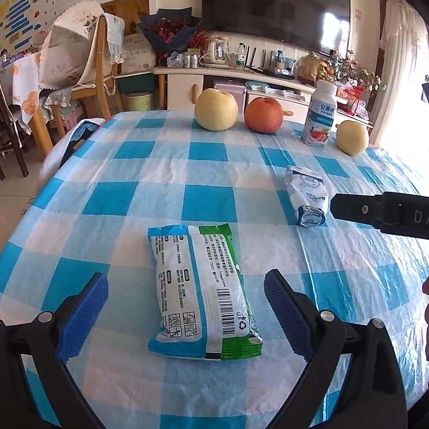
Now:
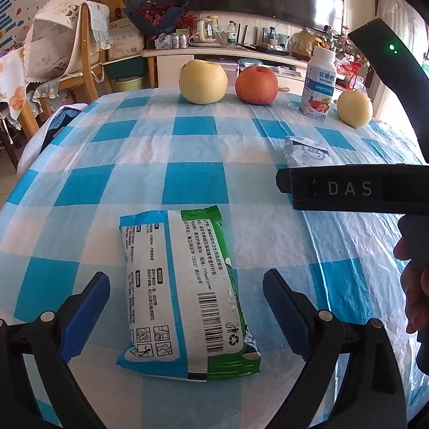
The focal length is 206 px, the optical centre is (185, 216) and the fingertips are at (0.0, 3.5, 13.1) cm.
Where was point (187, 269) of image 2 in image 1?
[207, 271]
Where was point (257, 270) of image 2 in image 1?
[258, 276]
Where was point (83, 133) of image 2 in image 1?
[104, 148]
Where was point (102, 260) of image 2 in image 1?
[132, 263]
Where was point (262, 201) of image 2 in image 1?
[264, 221]
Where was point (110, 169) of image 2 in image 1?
[135, 186]
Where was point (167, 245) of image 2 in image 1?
[191, 253]
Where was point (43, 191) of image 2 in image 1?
[69, 199]
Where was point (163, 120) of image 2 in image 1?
[179, 144]
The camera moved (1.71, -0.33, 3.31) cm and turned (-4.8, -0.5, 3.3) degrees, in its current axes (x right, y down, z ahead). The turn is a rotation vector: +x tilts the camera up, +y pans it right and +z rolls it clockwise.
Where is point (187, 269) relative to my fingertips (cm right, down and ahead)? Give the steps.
In image 1: (207, 271)
Lens distortion: small
Without the rotation = (207, 271) rotated by (4.8, 0.5, -3.3) degrees = (211, 252)
Shift in x = 211 - 187 = 24 px
Pixels from centre = 211 - 185 = 26 px
Depth = (focal length · move right - pixels from centre · move ahead) / shift = (206 · 1.71 - 26 · 3.31) / 24 = (352.26 - 86.06) / 24 = 266.2 / 24 = 11.1 cm
Right of the camera = (x - centre x) · depth / focal length = (187 - 185) · 11.1 / 206 = 0.1 cm
Down from the camera = (y - centre y) · depth / focal length = (269 - 216) · 11.1 / 206 = 2.9 cm
Offset = (right, down, depth) - fingertips = (0.1, 2.9, 11.1) - (0.0, 3.5, 13.1) = (0.1, -0.6, -2.0) cm
Between the fingers? maybe
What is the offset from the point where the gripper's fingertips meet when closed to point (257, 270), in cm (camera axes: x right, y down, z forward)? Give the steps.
In image 1: (258, 276)
Lens distortion: small
Without the rotation = (258, 276) rotated by (4.8, 0.5, -3.3) degrees = (261, 254)
Shift in y = 254 - 270 = -16 px
Pixels from centre = 254 - 216 = 38 px
Depth = (focal length · move down - pixels from centre · move ahead) / shift = (206 · (-0.33) - 38 · 3.31) / (-16) = (-67.98 - 125.78) / (-16) = -193.76 / (-16) = 12.1 cm
Right of the camera ≈ 4.5 cm
Down from the camera ≈ 3.4 cm
Offset = (right, down, depth) - fingertips = (4.5, 3.4, 12.1) - (0.0, 3.5, 13.1) = (4.5, -0.1, -1.0) cm
Between the fingers? maybe
